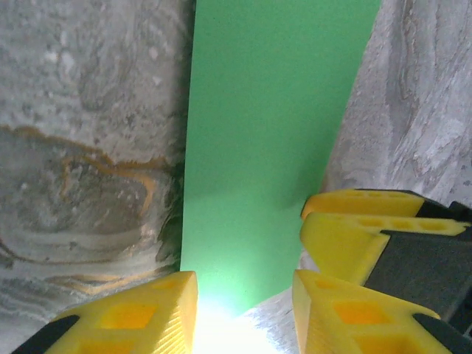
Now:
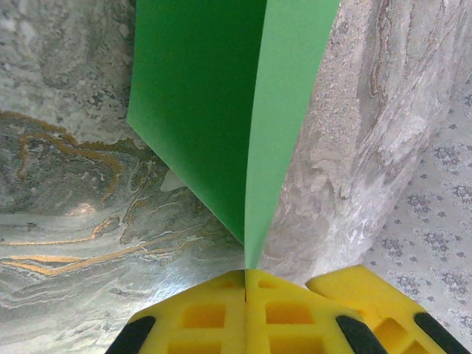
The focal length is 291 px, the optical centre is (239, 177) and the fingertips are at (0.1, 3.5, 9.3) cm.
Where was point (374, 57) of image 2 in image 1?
[401, 61]
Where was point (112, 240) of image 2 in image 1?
[148, 258]
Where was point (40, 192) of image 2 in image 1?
[80, 212]
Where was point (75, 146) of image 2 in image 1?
[111, 166]
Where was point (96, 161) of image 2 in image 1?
[130, 179]
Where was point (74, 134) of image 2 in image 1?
[110, 154]
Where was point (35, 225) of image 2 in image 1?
[76, 244]
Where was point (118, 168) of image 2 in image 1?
[151, 186]
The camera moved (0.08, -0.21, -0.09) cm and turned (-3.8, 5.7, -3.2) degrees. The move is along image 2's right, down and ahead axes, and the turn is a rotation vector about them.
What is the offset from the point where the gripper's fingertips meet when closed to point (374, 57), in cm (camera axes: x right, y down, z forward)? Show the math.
In image 1: (401, 61)
Lens distortion: small
Corrected for the turn = (401, 61) rotated by (3.8, -5.7, 3.2) degrees = (375, 53)
Shift in y = 53 - 57 = -4 px, too small to triangulate
Depth ≈ 18.7 cm
Right of the camera ≈ 8.8 cm
Down from the camera ≈ -7.8 cm
Offset = (right, down, depth) - fingertips = (8.8, -7.8, 18.7) - (0.1, 3.5, 9.3) = (8.7, -11.3, 9.4) cm
Would closing now pinch that exact spot? no
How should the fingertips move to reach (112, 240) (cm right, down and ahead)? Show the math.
In image 1: (148, 258)
Lens distortion: small
Corrected for the turn = (148, 258) rotated by (3.8, -5.7, 3.2) degrees = (113, 234)
Shift in y = 234 - 240 = -6 px, too small to triangulate
Depth ≈ 10.1 cm
Right of the camera = (x - centre x) * depth / focal length = (112 - 239) * 10.1 / 291 = -4.4 cm
Down from the camera = (y - centre y) * depth / focal length = (240 - 177) * 10.1 / 291 = 2.2 cm
Offset = (right, down, depth) - fingertips = (-4.4, 2.2, 10.1) - (0.1, 3.5, 9.3) = (-4.5, -1.3, 0.8) cm
Would closing now pinch that exact spot? maybe
